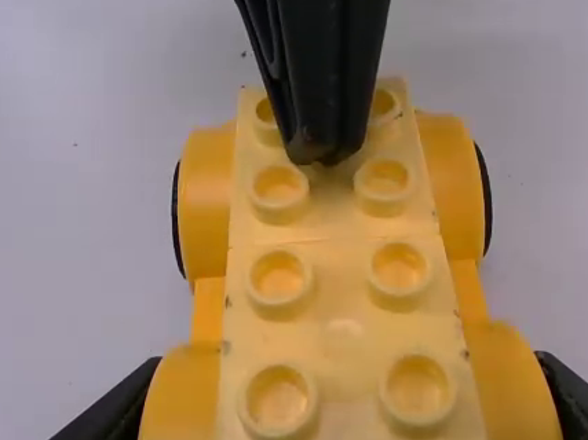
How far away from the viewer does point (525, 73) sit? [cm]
15.7 cm, roughly.
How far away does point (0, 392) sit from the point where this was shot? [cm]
Around 11.5 cm.
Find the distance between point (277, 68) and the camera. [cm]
Depth: 8.0 cm.
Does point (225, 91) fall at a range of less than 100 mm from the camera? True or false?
false
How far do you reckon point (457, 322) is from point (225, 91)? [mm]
Somewhere around 115 mm.
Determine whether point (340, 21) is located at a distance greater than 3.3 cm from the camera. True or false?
true
